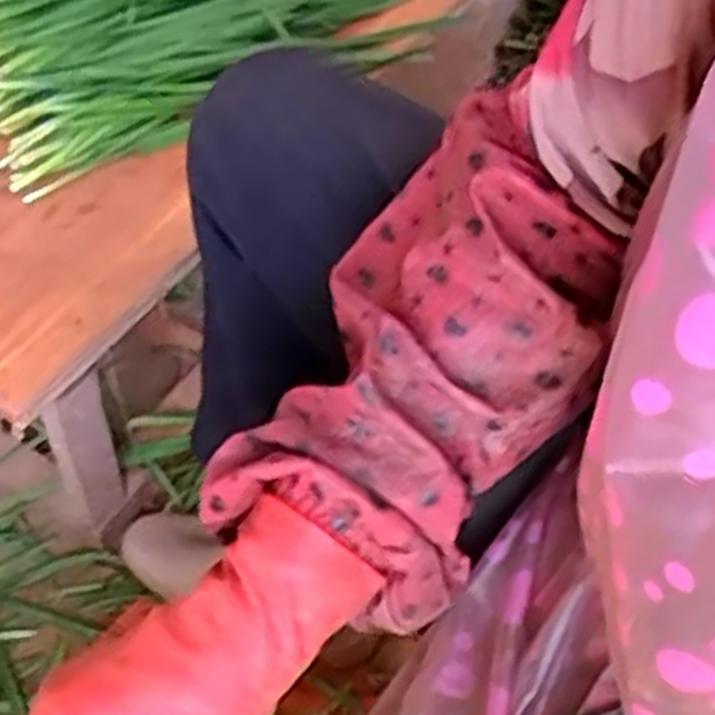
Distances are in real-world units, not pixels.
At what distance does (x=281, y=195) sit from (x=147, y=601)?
42.1 cm

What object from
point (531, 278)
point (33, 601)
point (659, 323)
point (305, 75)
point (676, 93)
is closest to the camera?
point (659, 323)

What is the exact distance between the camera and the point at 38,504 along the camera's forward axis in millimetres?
876

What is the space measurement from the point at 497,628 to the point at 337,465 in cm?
12.5

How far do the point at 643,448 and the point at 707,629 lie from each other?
0.147 feet

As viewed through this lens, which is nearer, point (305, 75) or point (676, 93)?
point (676, 93)

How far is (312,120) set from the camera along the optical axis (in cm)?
56.0

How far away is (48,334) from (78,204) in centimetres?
11.4

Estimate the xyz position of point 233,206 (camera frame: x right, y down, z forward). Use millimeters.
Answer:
(-67, -81, 565)

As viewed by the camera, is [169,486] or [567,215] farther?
[169,486]

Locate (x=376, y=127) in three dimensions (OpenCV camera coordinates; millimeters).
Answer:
(10, -121, 562)

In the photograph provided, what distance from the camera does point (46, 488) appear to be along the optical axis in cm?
85.2

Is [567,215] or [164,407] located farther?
[164,407]

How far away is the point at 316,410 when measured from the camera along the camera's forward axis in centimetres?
39.3

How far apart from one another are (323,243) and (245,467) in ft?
0.702

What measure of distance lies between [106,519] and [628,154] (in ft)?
1.970

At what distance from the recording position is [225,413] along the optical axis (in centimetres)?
72.5

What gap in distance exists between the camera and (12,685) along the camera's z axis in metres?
0.793

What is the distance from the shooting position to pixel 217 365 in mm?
712

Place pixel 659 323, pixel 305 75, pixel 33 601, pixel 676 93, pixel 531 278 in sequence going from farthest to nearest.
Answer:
1. pixel 33 601
2. pixel 305 75
3. pixel 531 278
4. pixel 676 93
5. pixel 659 323

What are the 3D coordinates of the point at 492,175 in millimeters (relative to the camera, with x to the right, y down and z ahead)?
(47, -63, 370)

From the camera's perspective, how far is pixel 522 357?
38.2cm

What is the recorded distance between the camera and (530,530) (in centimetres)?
45.7
